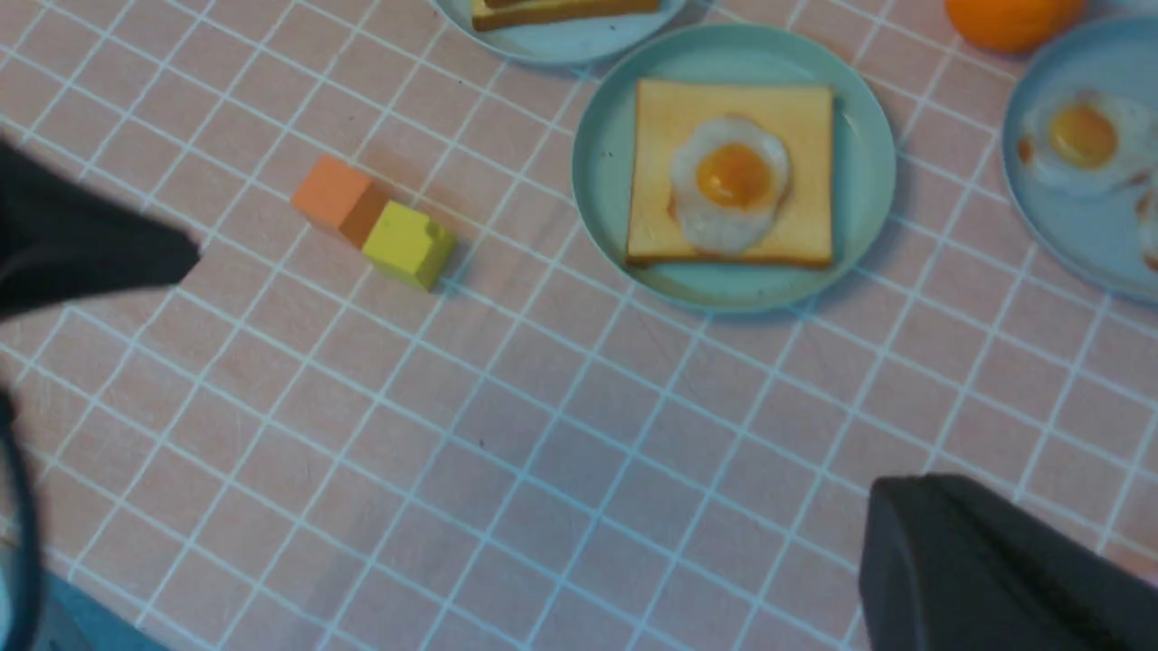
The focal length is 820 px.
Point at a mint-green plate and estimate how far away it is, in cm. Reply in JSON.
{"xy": [709, 52], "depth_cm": 52.3}
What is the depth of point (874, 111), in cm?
49.4
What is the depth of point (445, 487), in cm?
46.5
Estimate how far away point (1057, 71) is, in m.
0.506
